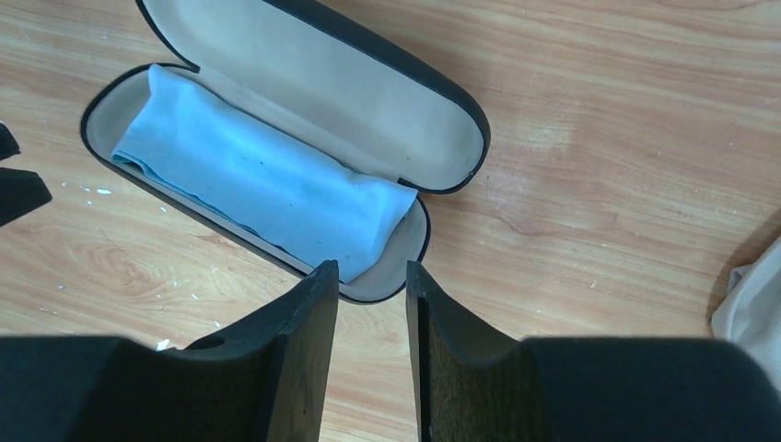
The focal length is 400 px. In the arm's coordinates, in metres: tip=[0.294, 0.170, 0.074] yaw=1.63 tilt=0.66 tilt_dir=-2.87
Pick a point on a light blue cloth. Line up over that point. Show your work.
Light blue cloth: at (323, 211)
Where the gripper would land: (384, 247)
Gap right in the image ≈ -0.029 m
Gap up in the image ≈ 0.015 m
Image right, in the arm's axes = (cos(yaw), sin(yaw)) = (cos(1.63), sin(1.63)) = (-0.059, 0.998)
Image up, in the arm's axes = (-sin(yaw), cos(yaw)) = (-0.998, -0.059)
Move = gap right × image right + gap up × image up = -0.029 × (-0.059, 0.998) + 0.015 × (-0.998, -0.059) = (-0.013, -0.030) m
New position = tip + move = (0.294, 0.170) + (-0.013, -0.030) = (0.281, 0.140) m
Distance to move = √((-0.013)² + (-0.030)²) = 0.033 m
Lined up before moving (within 0.02 m)? 0.033 ≥ 0.02, so no
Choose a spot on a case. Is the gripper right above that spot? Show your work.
Case: at (288, 60)
Where the gripper would land: (384, 247)
Gap right in the image ≈ -0.044 m
Gap up in the image ≈ 0.082 m
Image right, in the arm's axes = (cos(yaw), sin(yaw)) = (cos(1.63), sin(1.63)) = (-0.059, 0.998)
Image up, in the arm's axes = (-sin(yaw), cos(yaw)) = (-0.998, -0.059)
Move = gap right × image right + gap up × image up = -0.044 × (-0.059, 0.998) + 0.082 × (-0.998, -0.059) = (-0.079, -0.049) m
New position = tip + move = (0.294, 0.170) + (-0.079, -0.049) = (0.215, 0.121) m
Distance to move = √((-0.079)² + (-0.049)²) = 0.093 m
Lined up (within 0.02 m)? 0.093 ≥ 0.02, so no
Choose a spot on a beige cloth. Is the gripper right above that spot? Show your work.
Beige cloth: at (747, 318)
Where the gripper would land: (384, 247)
Gap right in the image ≈ 0.160 m
Gap up in the image ≈ -0.029 m
Image right, in the arm's axes = (cos(yaw), sin(yaw)) = (cos(1.63), sin(1.63)) = (-0.059, 0.998)
Image up, in the arm's axes = (-sin(yaw), cos(yaw)) = (-0.998, -0.059)
Move = gap right × image right + gap up × image up = 0.160 × (-0.059, 0.998) + (-0.029) × (-0.998, -0.059) = (0.020, 0.161) m
New position = tip + move = (0.294, 0.170) + (0.020, 0.161) = (0.314, 0.331) m
Distance to move = √(0.020² + 0.161²) = 0.162 m
Lined up (within 0.02 m)? 0.162 ≥ 0.02, so no
